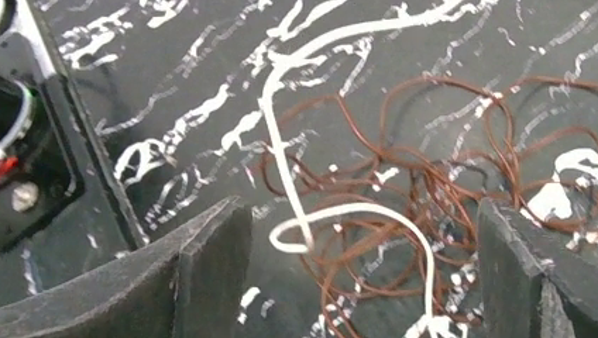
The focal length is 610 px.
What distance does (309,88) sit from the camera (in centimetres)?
36.7

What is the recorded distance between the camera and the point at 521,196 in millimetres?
276

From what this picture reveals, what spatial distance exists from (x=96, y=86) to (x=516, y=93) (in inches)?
11.95

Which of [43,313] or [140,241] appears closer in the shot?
[43,313]

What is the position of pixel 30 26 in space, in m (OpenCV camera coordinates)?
(-0.220, -0.120, 0.538)

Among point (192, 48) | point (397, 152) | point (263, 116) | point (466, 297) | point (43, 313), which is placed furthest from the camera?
point (192, 48)

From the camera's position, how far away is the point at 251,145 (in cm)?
36.9

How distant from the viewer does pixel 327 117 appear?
1.153 ft

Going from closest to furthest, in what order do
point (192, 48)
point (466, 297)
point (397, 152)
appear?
1. point (466, 297)
2. point (397, 152)
3. point (192, 48)

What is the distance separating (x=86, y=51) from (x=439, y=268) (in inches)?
13.15

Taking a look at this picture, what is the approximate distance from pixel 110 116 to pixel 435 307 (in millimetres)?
270

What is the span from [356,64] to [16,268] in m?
0.251

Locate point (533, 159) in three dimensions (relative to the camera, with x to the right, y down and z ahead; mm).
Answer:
(113, -4, 282)

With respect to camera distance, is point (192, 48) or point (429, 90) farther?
point (192, 48)

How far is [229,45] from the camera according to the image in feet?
1.369

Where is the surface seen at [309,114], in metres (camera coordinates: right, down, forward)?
(0.007, -0.032, 0.359)

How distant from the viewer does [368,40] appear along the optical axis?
0.362 m

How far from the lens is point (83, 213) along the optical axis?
41.6 centimetres

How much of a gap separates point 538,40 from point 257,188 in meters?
0.175

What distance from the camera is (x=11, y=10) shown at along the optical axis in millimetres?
499

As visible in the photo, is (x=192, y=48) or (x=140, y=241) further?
(x=192, y=48)

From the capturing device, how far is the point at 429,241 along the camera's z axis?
11.40 inches

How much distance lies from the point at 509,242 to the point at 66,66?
0.447 meters
